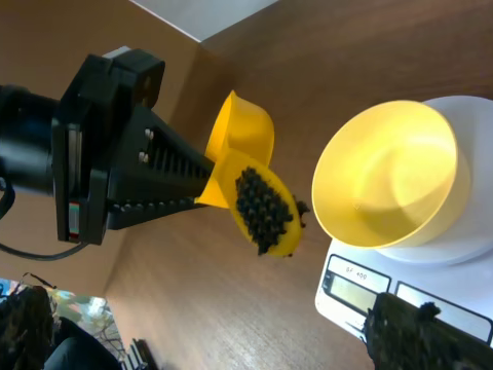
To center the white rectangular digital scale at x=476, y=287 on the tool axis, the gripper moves 18 cm right and 9 cm down.
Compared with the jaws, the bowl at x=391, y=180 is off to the right.
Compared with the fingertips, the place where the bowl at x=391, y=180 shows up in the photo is higher.
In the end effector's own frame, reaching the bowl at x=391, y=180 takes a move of 15 cm right, 5 cm down and 19 cm forward.
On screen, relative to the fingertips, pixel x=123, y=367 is lower.
